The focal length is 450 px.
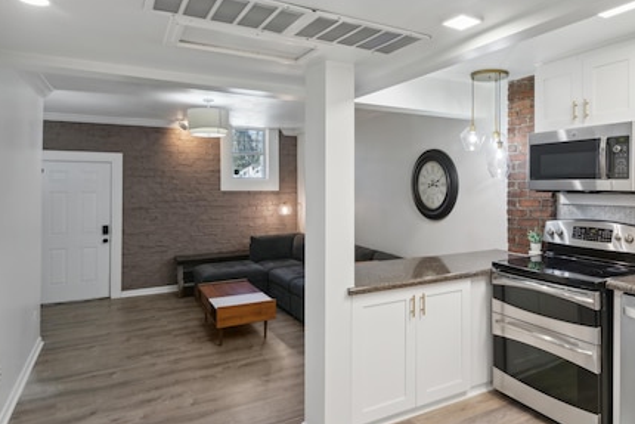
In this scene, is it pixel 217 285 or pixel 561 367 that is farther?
pixel 217 285

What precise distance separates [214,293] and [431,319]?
289 centimetres

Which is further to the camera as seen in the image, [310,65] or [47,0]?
[310,65]

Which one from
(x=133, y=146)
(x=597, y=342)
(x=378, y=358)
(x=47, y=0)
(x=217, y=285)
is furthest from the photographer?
(x=133, y=146)

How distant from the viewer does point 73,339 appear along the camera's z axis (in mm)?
4945

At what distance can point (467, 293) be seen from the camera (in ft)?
9.99

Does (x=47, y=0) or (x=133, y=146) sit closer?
(x=47, y=0)

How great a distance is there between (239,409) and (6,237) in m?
1.91

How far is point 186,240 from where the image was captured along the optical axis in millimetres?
6985

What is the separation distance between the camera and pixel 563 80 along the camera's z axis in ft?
9.24

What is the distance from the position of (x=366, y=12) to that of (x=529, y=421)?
263 centimetres

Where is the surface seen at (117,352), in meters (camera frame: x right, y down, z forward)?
(-1.80, 1.27, 4.53)

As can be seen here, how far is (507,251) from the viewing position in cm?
375

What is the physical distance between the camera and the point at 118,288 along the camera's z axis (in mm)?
6649

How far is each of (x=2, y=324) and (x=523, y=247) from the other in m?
3.75

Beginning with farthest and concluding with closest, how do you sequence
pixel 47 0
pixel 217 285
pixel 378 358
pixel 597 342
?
pixel 217 285, pixel 378 358, pixel 597 342, pixel 47 0

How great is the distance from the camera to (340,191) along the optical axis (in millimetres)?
2654

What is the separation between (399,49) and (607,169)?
1475 millimetres

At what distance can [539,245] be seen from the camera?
10.8ft

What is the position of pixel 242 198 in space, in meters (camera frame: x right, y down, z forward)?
(-1.12, -0.22, 7.30)

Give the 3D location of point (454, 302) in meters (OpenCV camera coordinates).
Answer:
(0.93, 0.61, 3.00)

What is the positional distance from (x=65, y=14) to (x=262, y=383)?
9.08 feet

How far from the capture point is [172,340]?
4.80 m
